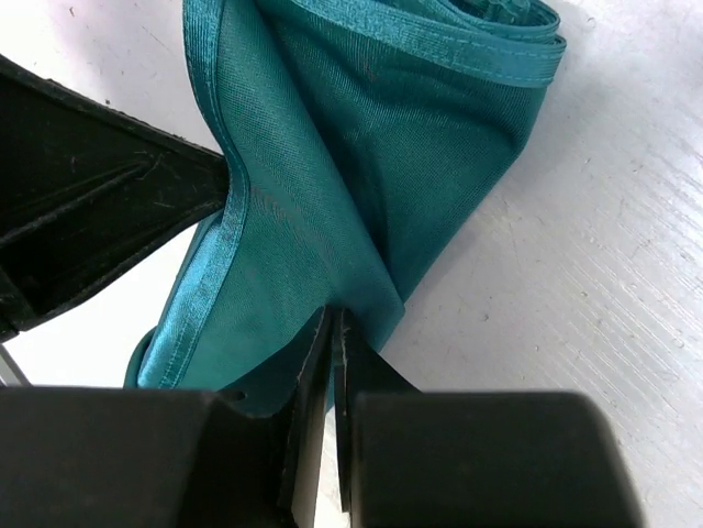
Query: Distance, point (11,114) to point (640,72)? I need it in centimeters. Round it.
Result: 15 centimeters
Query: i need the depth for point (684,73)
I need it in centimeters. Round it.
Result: 9 centimeters
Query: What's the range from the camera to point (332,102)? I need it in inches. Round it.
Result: 5 inches
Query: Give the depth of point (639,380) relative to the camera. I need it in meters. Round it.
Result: 0.11 meters
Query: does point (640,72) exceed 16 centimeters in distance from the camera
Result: No
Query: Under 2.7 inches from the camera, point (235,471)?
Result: Yes
